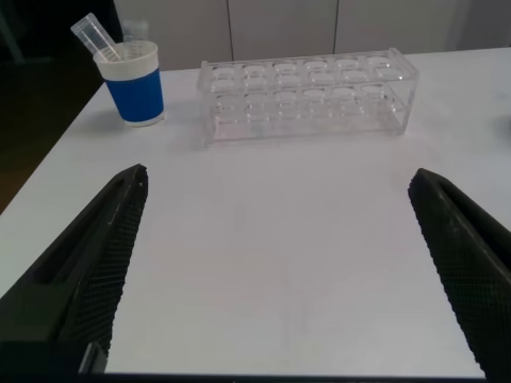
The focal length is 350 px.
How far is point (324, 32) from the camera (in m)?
1.294
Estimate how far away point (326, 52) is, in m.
1.346
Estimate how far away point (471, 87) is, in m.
0.478
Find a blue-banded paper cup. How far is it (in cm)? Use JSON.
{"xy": [130, 75], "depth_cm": 40.7}
